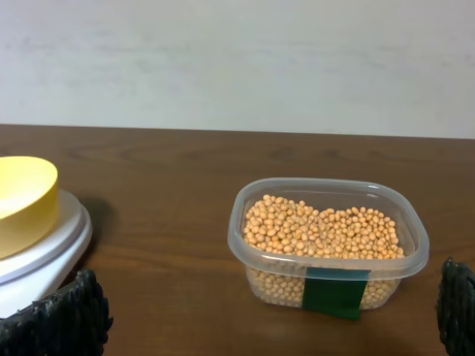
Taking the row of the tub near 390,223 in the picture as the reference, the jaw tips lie below it.
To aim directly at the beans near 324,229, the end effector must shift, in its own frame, down.
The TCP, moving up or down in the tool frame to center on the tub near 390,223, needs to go 9.3 cm down.
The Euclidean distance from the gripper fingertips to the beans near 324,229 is 21.9 cm.
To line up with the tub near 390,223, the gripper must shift right.
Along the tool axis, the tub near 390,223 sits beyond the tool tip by 19.9 cm.
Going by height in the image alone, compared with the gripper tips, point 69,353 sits lower.
